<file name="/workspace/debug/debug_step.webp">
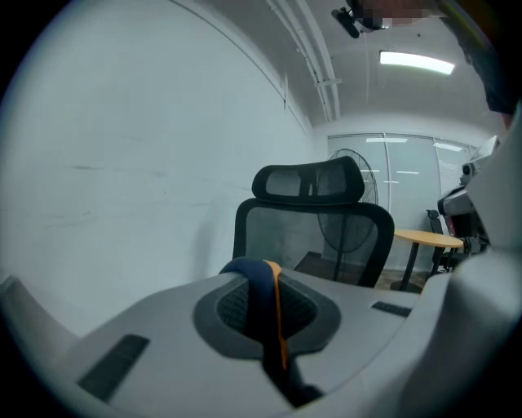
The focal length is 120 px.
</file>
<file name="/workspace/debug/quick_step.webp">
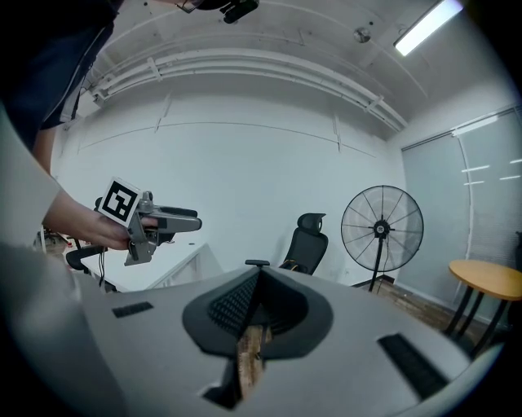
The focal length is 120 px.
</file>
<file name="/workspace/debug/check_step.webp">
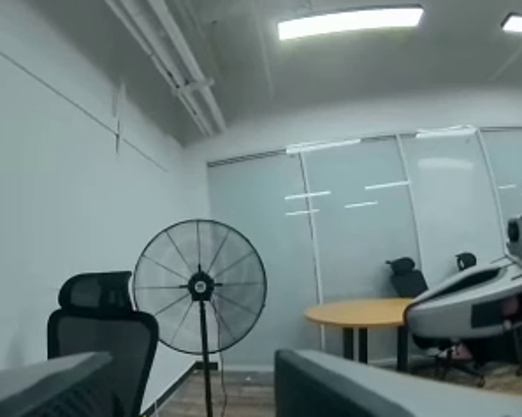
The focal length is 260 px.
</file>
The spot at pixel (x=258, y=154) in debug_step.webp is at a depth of 0.8 m.
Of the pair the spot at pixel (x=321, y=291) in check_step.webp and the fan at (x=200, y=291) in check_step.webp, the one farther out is the spot at pixel (x=321, y=291) in check_step.webp.
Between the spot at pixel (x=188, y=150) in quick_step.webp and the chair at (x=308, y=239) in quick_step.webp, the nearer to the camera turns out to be the chair at (x=308, y=239) in quick_step.webp.
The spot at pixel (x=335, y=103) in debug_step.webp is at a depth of 1.5 m.
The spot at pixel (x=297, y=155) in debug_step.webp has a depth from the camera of 1.4 m.
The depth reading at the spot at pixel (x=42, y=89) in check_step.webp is 1.0 m.
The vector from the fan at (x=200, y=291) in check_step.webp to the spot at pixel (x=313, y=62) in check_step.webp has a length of 2.9 m.
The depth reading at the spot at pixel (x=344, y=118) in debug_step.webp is 1.8 m.
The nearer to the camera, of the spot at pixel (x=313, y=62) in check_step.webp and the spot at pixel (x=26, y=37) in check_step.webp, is the spot at pixel (x=26, y=37) in check_step.webp.
